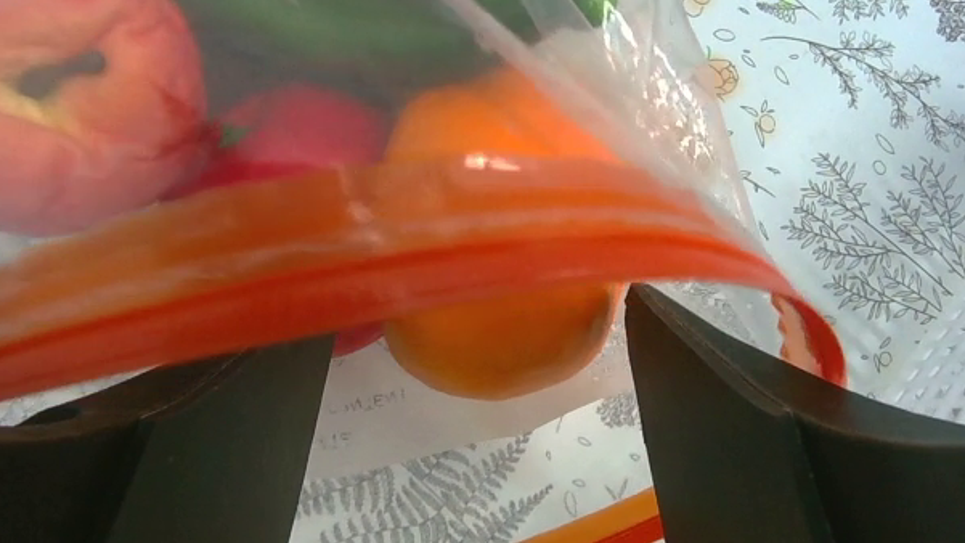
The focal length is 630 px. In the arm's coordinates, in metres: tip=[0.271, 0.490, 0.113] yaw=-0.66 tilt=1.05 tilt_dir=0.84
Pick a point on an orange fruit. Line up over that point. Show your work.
Orange fruit: at (517, 344)
Spot straight below the gripper: (478, 300)
Offset right in the picture: about 0.007 m
Offset up in the picture: about -0.009 m
Picture right, in the arm's axes = (cos(yaw), sin(yaw)) = (cos(-0.66), sin(-0.66)) = (0.790, -0.613)
Picture up, in the arm's axes = (-sin(yaw), cos(yaw)) = (0.613, 0.790)
Move = offset right * picture right + offset up * picture up = 0.007 * (0.790, -0.613) + (-0.009) * (0.613, 0.790) = (0.000, -0.011) m
Goal = tip + move = (0.271, 0.490) + (0.000, -0.011) = (0.271, 0.479) m
Distance to move = sqrt(0.000^2 + (-0.011)^2) = 0.011 m
Lined up to begin with (within 0.02 m)? 0.011 < 0.02, so yes
